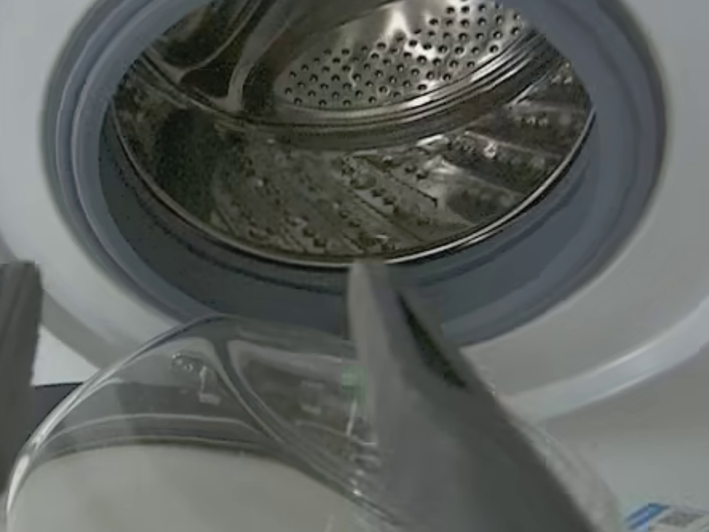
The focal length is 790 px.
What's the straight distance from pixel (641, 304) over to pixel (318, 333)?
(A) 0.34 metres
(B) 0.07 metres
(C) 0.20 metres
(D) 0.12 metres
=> C
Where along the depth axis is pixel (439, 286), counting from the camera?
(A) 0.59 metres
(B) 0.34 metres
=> A
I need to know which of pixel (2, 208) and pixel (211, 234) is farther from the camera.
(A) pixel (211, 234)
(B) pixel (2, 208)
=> A
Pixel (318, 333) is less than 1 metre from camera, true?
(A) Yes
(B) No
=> A
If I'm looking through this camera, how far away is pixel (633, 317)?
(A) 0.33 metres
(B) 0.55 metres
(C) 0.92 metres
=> B
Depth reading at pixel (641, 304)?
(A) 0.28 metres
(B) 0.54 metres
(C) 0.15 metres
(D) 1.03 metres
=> B
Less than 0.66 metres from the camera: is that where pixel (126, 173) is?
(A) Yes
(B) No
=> A
